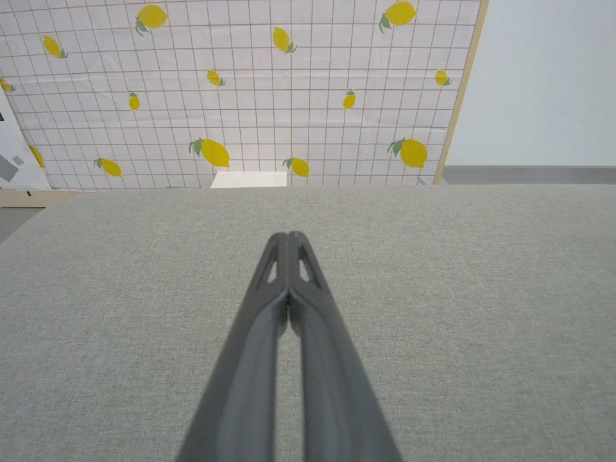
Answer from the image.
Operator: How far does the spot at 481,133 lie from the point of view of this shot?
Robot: 110.8 cm
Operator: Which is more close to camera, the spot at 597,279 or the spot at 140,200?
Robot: the spot at 597,279
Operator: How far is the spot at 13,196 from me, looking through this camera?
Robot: 98.6 cm
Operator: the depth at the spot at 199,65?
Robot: 76.7 cm
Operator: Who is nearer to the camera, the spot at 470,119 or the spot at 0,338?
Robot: the spot at 0,338
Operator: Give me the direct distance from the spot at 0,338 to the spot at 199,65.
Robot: 74.7 cm
